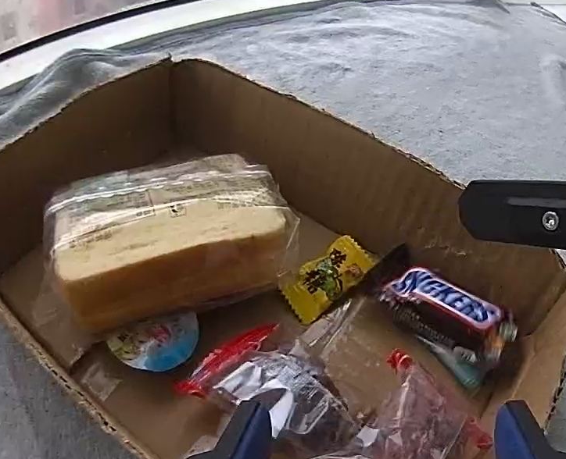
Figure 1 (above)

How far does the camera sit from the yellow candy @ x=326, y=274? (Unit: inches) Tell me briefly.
Estimated at 9.1 inches.
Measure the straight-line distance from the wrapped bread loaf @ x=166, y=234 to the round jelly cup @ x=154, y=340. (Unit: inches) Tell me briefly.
I get 1.7 inches.
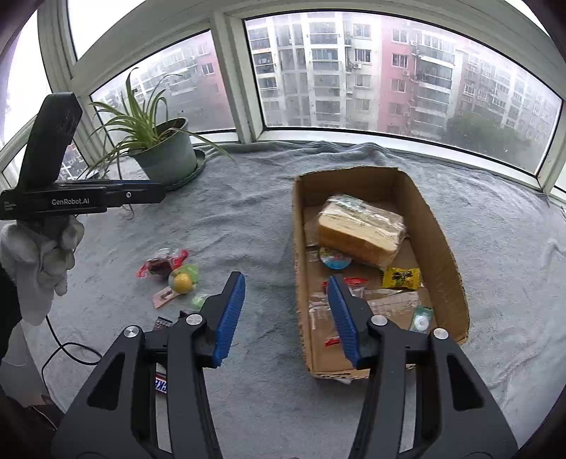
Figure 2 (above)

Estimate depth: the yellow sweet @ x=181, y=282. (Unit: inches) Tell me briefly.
Close to 10.1 inches.
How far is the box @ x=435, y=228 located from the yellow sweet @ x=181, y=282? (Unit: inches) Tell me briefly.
Approximately 12.9 inches.
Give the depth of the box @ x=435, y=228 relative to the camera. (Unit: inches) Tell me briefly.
8.6 inches, roughly.
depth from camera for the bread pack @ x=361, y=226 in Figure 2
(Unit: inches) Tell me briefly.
About 9.4 inches.
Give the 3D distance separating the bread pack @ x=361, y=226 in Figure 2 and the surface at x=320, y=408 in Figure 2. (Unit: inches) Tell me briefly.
About 8.2 inches, straight-line.
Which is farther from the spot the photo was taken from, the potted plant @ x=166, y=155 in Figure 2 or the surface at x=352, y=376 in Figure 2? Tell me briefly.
The potted plant @ x=166, y=155 in Figure 2 is farther.
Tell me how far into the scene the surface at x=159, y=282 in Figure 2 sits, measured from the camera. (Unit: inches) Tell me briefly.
11.2 inches or so.
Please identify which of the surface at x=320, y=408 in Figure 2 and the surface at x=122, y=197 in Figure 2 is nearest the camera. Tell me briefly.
Pretty sure it's the surface at x=122, y=197 in Figure 2.
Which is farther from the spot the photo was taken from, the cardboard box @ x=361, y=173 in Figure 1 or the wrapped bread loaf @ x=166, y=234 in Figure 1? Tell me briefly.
My answer is the cardboard box.
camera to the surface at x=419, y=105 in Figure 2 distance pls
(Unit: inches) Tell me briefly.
Somewhere near 13.7 inches.
